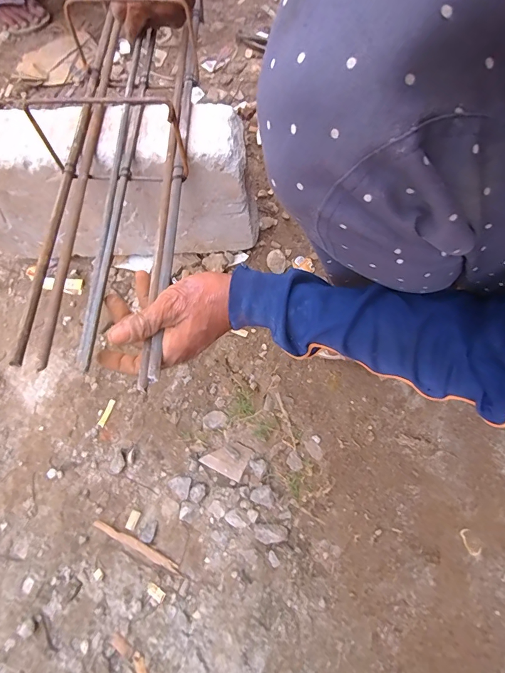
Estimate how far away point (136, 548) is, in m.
0.432
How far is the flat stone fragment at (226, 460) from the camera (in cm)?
47.4
